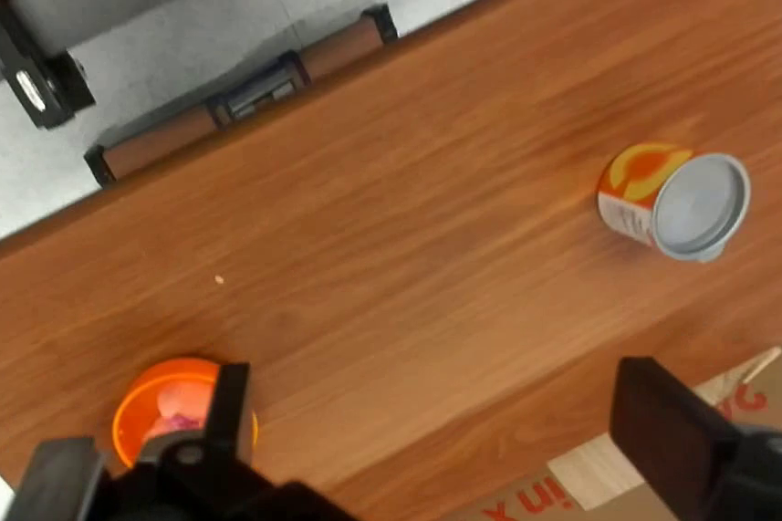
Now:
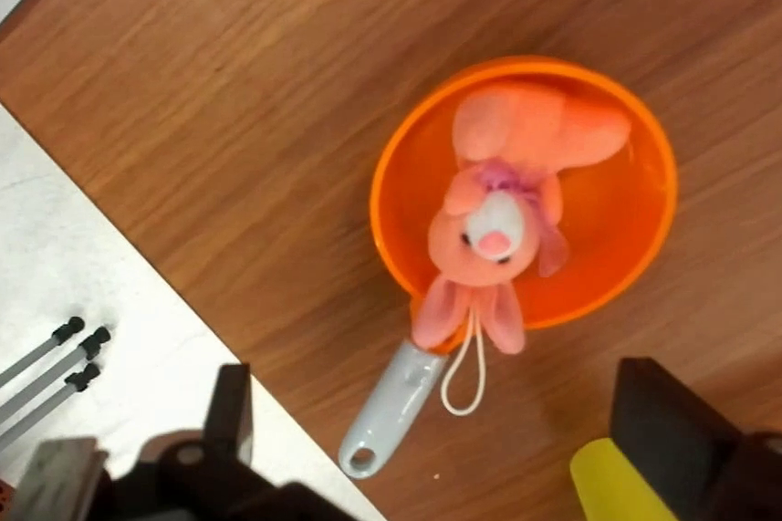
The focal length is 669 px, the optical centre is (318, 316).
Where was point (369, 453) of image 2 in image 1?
out of view
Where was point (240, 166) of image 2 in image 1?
[43, 391]
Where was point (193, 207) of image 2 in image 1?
[8, 410]
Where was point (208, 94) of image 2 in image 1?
[30, 353]
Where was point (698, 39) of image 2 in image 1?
[285, 360]
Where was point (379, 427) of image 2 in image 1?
out of view
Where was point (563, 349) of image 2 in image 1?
hidden
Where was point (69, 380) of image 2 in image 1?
out of view
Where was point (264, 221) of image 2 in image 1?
[53, 421]
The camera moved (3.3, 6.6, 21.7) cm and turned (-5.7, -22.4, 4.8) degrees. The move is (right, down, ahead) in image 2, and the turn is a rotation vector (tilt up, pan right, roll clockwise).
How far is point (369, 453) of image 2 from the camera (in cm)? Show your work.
Same point in image 1: out of view, so can't triangulate
Depth ≈ 28.8 cm
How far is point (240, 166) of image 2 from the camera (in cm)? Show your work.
Same point in image 1: (43, 391)
Lens distortion: small
With the camera's turn undone = (43, 391) rotated by (5.7, 22.4, -4.8) degrees = (323, 331)
Parallax in y = 331 − 166 = 165 px
Pixels from centre = 331 − 316 = 15 px
Depth = (focal length × move down − pixels from centre × move ahead) / parallax = (669 × 6.6 − 15 × 21.7) / 165 = (4415.4 − 325.5) / 165 = 4089.9 / 165 = 24.8 cm
